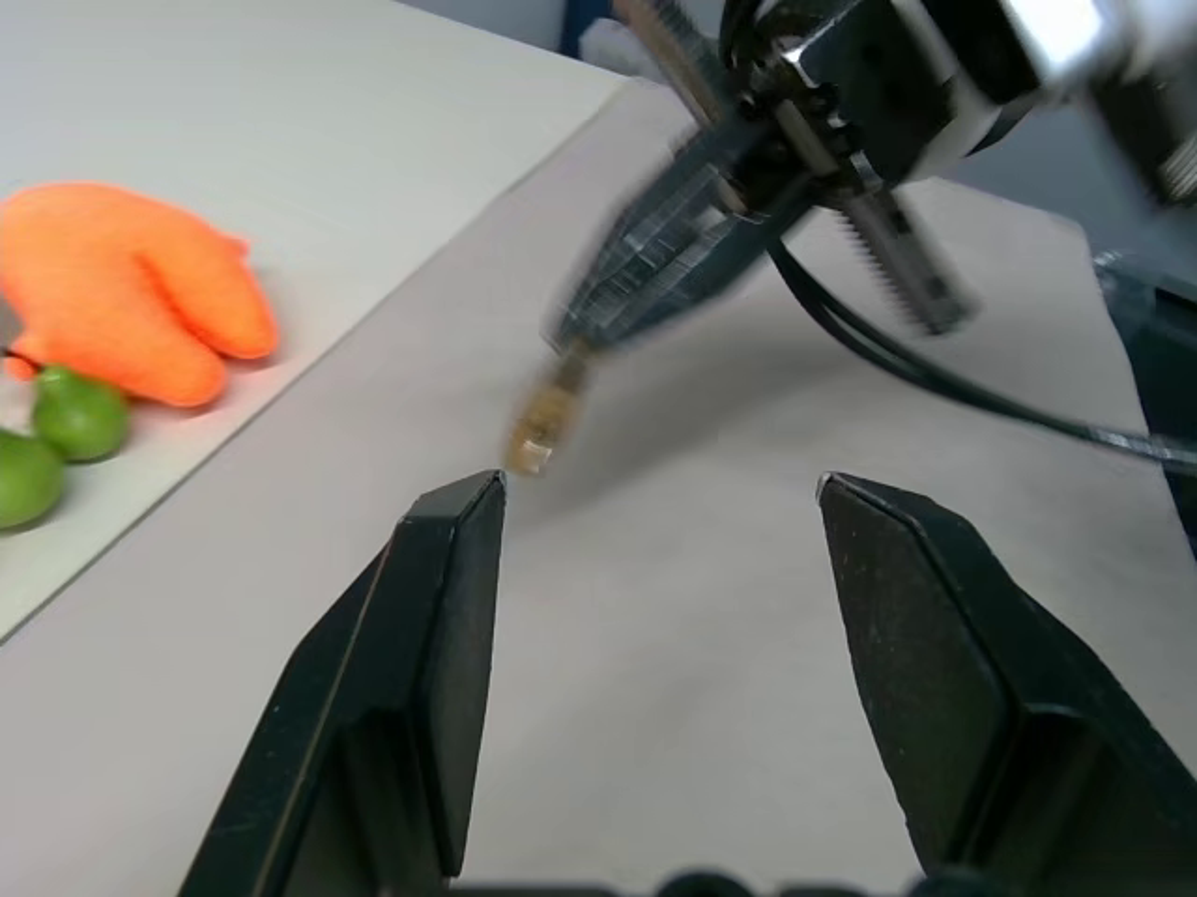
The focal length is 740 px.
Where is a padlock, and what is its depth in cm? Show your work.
Position in the image: (543, 423)
Opposite edges: (514, 472), (584, 344)
Apparent span = sqrt((584 - 514)^2 + (472 - 344)^2) = 146 px
True span ≈ 3.2 cm
Distance from the camera = focal length * true span / apparent span = 740 * 3.2 / 146 = 16.2 cm
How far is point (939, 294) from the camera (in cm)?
17.3
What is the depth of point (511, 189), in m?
0.44
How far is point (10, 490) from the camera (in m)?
0.21
